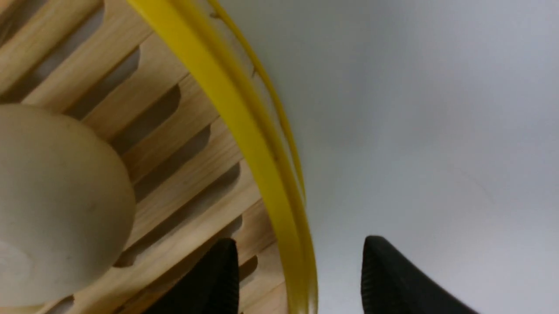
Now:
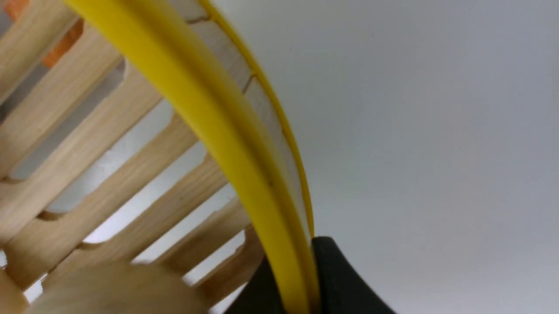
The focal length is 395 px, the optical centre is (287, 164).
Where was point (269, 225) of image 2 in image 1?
moved
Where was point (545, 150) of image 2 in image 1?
out of view
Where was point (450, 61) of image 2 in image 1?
out of view
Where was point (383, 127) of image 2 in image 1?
out of view
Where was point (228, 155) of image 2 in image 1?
moved
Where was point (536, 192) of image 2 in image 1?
out of view
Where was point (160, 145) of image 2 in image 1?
moved
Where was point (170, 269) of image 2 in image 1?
moved
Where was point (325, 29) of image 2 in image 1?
out of view
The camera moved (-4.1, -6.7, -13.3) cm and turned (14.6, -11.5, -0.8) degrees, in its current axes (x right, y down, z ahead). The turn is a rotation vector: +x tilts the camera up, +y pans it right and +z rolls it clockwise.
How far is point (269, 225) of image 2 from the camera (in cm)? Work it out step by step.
Same point in image 1: it moved, so can't triangulate
Depth ≈ 7.5 cm
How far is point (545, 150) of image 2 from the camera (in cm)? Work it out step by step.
Same point in image 1: out of view, so can't triangulate
Depth ≈ 25.0 cm
